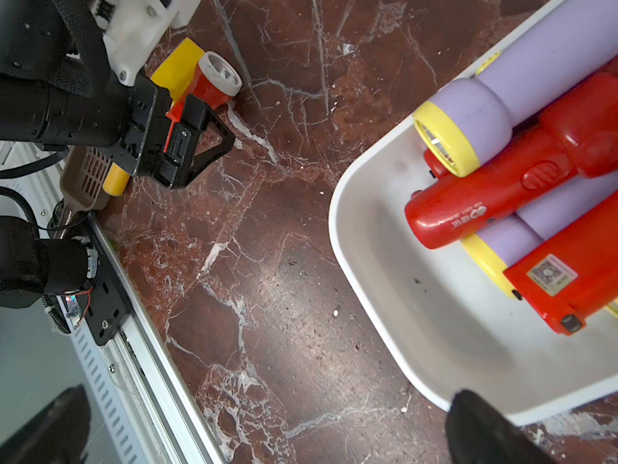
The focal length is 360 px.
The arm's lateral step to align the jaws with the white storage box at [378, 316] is 7.1 centimetres to the right.
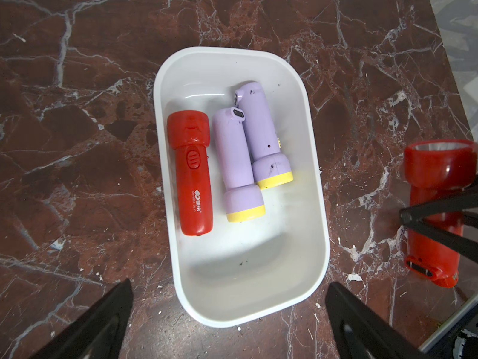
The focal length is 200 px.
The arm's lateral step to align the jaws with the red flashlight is 3.8 centimetres to the left.
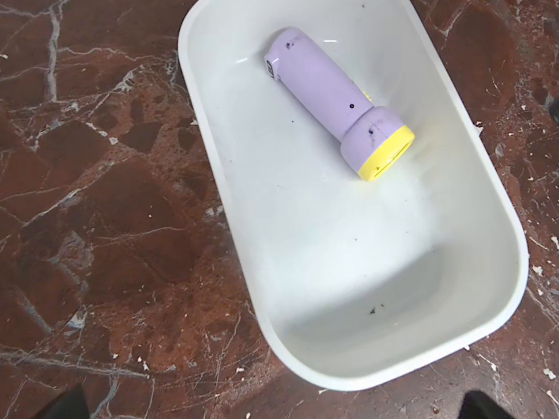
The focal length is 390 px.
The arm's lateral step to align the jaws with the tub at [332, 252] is 4.3 centimetres to the right.
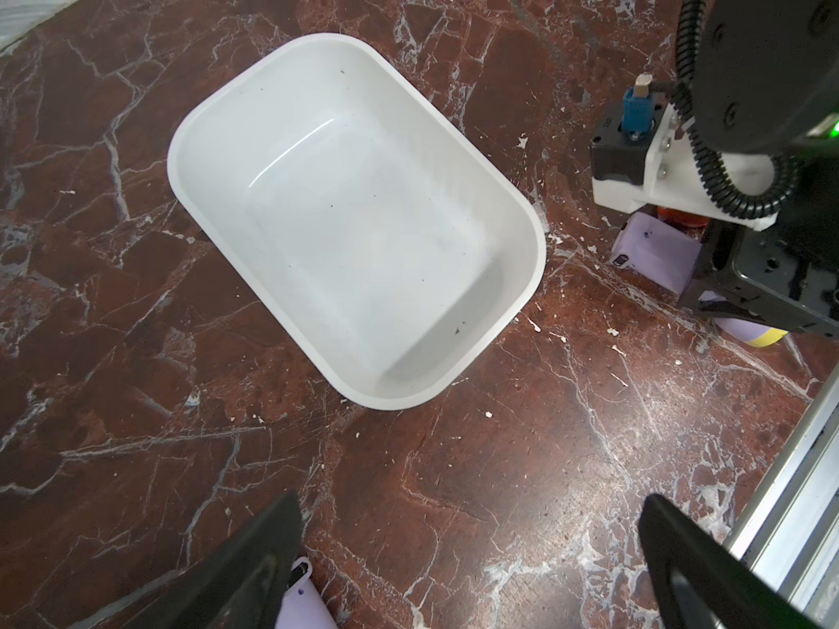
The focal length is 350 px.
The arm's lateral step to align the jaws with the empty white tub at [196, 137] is 18.9 centimetres to the left.
